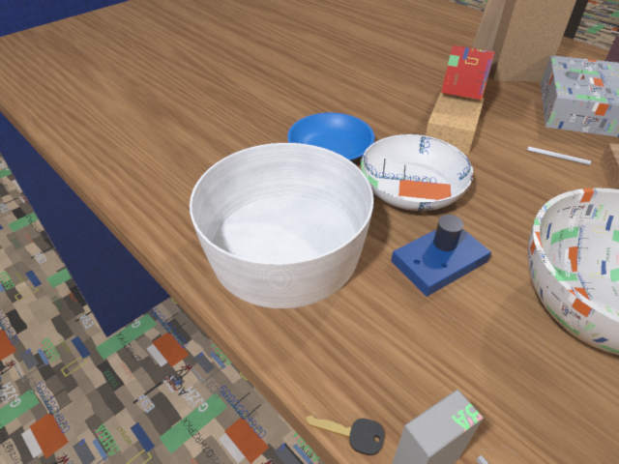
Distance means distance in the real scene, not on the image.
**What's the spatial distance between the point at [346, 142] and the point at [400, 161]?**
65mm

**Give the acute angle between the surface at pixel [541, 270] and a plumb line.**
5 deg

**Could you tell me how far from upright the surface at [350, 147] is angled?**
87 deg

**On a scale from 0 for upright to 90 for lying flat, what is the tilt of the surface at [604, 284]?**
90 deg

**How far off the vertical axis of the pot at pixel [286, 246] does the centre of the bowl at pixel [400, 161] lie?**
142mm

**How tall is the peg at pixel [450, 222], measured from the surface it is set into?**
23mm

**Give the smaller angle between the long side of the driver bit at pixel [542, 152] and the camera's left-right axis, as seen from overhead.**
25 deg

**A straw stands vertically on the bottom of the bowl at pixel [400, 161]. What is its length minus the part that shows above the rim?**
22mm

